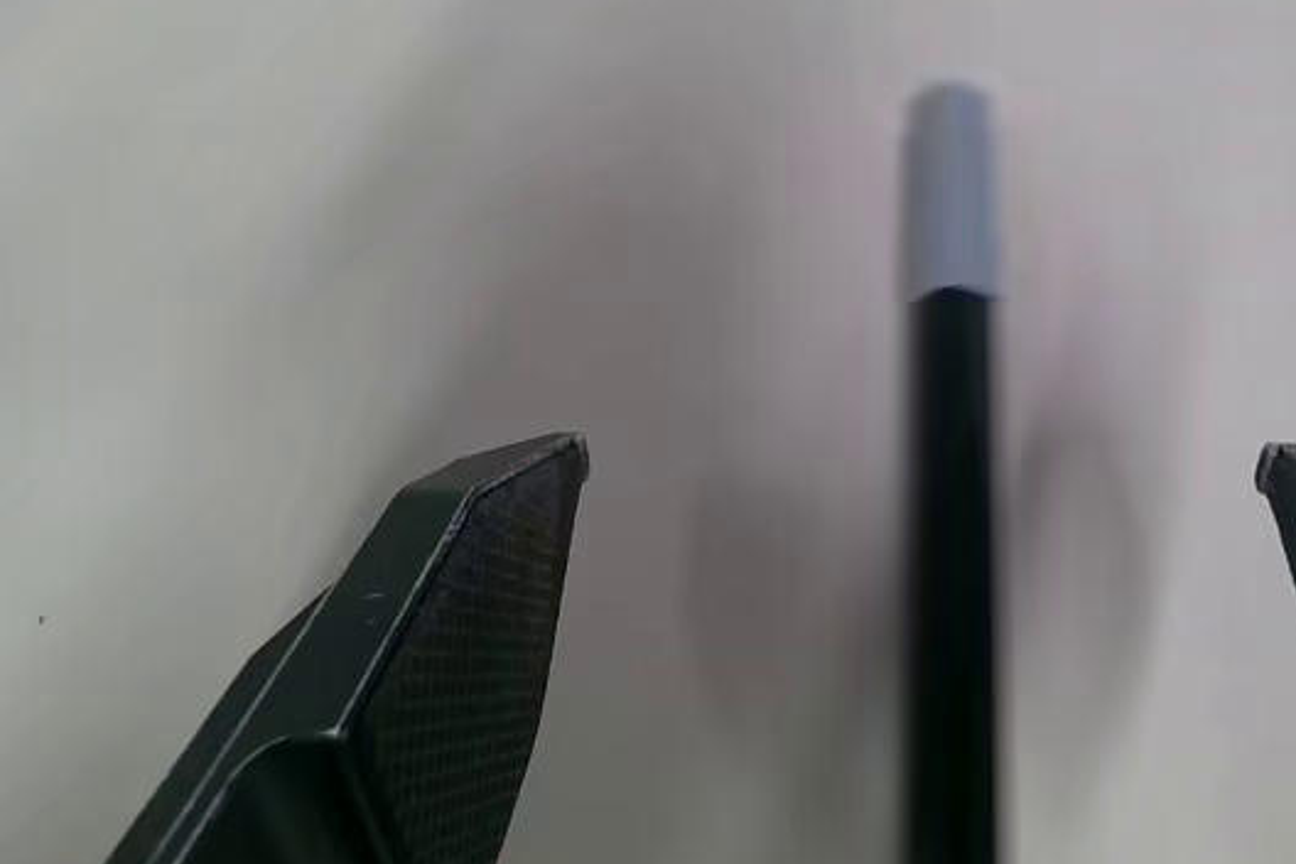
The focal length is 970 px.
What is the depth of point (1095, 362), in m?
0.146
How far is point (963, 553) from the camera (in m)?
0.126
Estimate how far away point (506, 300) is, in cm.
13.5
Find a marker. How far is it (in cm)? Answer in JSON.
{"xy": [951, 641], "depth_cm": 12.1}
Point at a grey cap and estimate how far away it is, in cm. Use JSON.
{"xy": [951, 190], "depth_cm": 15.1}
